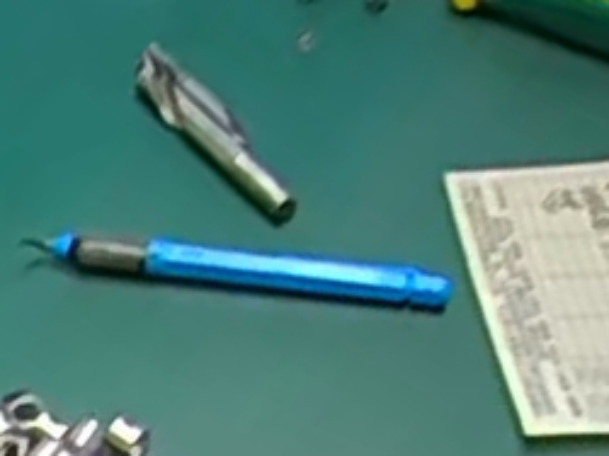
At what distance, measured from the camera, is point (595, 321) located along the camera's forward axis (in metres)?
0.470

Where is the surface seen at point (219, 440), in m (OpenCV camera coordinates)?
(-0.026, 0.066, 0.477)

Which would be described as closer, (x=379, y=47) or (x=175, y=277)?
(x=175, y=277)

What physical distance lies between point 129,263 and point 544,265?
4.97 inches

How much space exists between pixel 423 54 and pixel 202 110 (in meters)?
0.098

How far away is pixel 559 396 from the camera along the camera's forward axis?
0.443m

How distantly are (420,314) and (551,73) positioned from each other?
135mm

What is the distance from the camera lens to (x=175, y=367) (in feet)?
1.553

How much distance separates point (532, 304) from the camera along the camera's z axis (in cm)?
47.0

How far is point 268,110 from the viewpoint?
0.592 metres

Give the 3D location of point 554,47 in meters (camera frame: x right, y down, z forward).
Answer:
(0.089, -0.065, 0.567)

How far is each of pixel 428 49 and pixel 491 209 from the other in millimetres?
91

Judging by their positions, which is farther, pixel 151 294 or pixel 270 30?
pixel 270 30

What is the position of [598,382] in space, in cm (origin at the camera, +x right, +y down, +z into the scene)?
(8.3, 4.4, 45.3)

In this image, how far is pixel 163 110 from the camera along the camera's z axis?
52.1 cm

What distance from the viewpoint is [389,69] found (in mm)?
570

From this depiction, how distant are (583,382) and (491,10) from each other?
0.563 feet

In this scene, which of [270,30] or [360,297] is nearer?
[360,297]

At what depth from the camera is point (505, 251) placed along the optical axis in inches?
19.30

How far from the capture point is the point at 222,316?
46.9 cm

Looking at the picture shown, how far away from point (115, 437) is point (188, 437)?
0.220 ft
